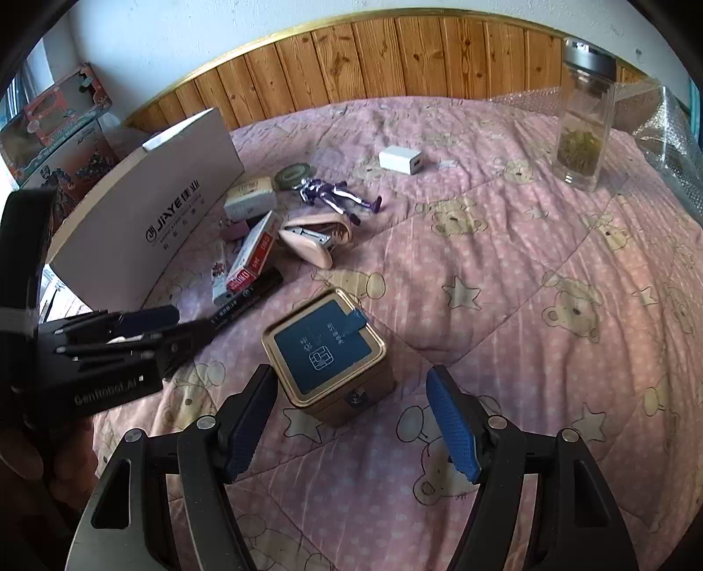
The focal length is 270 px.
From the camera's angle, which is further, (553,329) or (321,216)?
(321,216)

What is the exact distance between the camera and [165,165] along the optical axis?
229 millimetres

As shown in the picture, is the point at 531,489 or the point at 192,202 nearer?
the point at 531,489

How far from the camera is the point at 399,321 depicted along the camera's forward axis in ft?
0.553

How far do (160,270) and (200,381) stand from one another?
0.554 feet

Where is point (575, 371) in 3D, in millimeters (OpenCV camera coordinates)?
(138, 46, 119)

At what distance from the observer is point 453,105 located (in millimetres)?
410

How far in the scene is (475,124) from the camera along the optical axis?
0.342 metres

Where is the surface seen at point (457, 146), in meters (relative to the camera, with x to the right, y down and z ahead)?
(0.140, -0.200, 0.297)

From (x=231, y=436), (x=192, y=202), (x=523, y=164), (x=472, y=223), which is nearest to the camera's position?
(x=231, y=436)

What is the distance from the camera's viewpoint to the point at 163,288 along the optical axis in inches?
9.52

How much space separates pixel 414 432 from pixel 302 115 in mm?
633

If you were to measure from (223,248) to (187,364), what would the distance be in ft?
0.418

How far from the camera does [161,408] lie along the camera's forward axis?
157mm

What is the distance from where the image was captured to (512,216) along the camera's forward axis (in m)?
0.205

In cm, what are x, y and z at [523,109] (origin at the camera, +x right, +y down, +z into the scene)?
(37.4, -40.9, 38.8)

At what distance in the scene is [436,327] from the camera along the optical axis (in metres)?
0.161

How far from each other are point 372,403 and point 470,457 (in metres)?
0.078

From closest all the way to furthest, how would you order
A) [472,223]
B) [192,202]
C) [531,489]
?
[531,489]
[472,223]
[192,202]

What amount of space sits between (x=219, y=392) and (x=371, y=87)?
63.3 cm

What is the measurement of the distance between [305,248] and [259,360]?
0.089 m

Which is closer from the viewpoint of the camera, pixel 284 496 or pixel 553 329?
pixel 284 496

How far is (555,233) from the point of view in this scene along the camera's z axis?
18.4 centimetres
